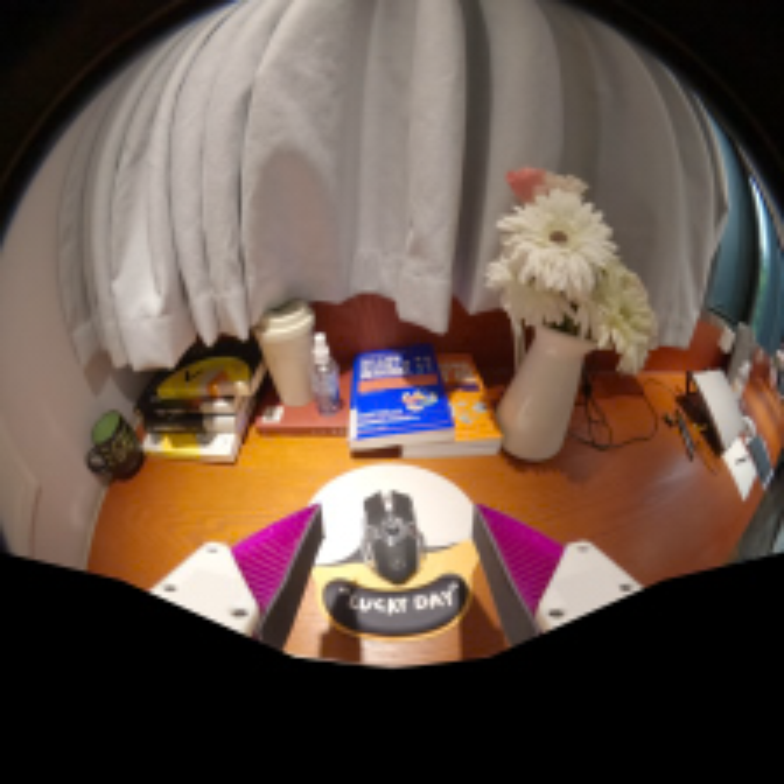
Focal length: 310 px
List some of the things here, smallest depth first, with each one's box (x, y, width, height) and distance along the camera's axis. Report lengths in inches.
1. white flower: [497, 189, 119, 112]; 8.9 in
2. white flower: [584, 259, 74, 115]; 9.4 in
3. white flower: [486, 256, 84, 70]; 11.3 in
4. mouse pad: [312, 466, 168, 174]; 11.6 in
5. white vase: [497, 326, 98, 136]; 15.5 in
6. clear spray bottle: [312, 332, 31, 81]; 16.8 in
7. blue book: [350, 343, 105, 109]; 18.5 in
8. red book: [256, 371, 94, 67]; 18.7 in
9. black cable: [570, 371, 88, 81]; 20.2 in

